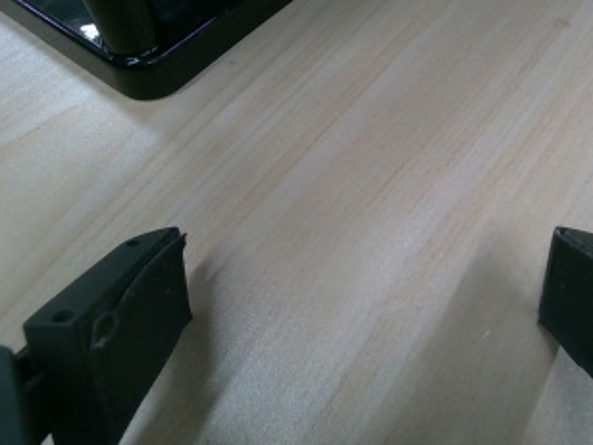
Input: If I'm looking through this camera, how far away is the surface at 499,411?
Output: 0.088 m
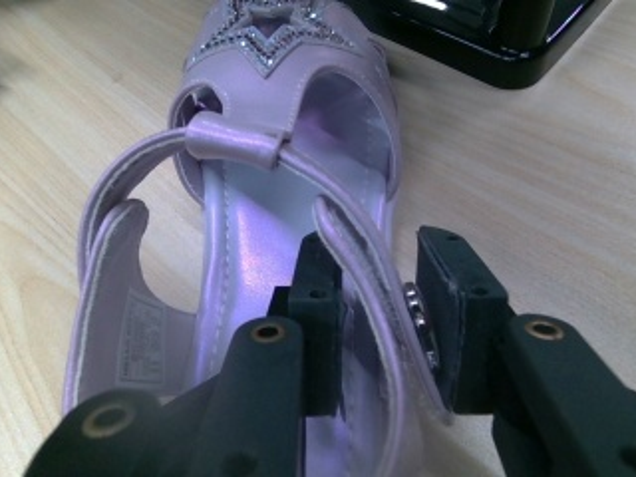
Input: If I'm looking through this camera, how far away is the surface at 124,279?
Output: 0.090 m
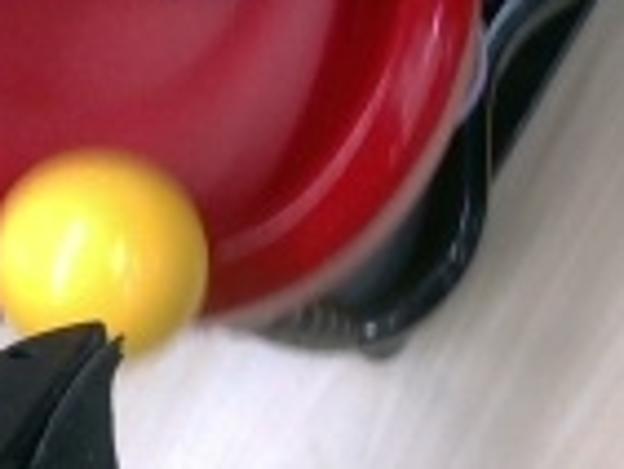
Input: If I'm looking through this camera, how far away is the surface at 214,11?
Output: 0.172 m
